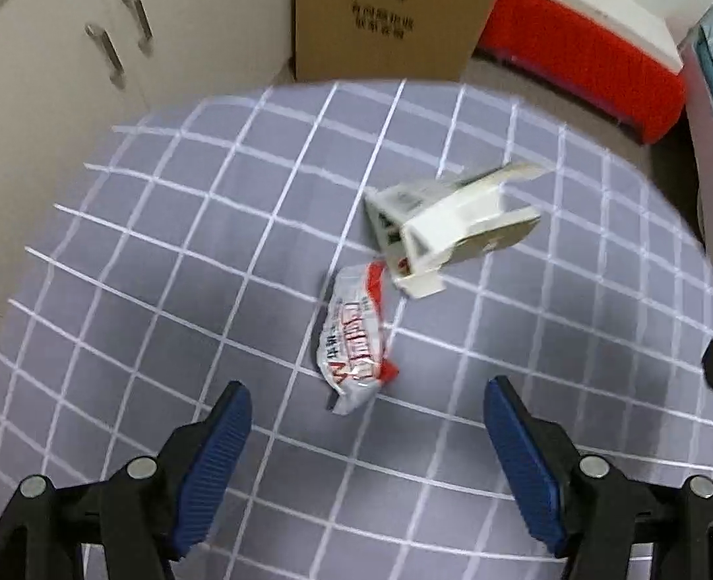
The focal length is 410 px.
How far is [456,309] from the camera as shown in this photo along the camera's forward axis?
202 millimetres

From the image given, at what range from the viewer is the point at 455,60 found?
0.839m

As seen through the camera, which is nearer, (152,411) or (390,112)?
(152,411)

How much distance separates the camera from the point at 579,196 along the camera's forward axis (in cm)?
22.9

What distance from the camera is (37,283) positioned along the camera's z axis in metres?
0.180

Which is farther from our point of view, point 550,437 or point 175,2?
point 175,2

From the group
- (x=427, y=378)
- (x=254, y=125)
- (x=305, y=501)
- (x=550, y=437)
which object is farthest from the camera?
(x=254, y=125)

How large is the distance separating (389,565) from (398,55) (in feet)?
3.280

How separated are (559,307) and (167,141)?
247mm

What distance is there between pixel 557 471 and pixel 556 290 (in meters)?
0.160

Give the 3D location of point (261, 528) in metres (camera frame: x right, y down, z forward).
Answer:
(-0.045, 0.113, 0.164)

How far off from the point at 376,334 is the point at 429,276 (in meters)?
0.043

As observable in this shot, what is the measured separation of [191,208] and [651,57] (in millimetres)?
1370

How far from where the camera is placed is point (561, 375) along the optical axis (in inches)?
7.78

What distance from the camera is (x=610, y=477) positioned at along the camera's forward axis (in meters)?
0.066

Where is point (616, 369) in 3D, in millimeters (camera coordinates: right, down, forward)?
(153, 48, 201)

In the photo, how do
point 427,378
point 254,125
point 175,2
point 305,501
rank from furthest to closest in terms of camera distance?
point 175,2
point 254,125
point 427,378
point 305,501

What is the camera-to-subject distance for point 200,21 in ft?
1.774

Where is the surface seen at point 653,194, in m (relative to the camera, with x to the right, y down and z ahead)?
(0.223, -0.071, 0.240)

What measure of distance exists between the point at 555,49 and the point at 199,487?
53.26 inches

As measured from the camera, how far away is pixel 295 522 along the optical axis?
16.7 centimetres

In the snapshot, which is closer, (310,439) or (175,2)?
(310,439)

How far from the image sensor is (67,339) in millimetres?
176
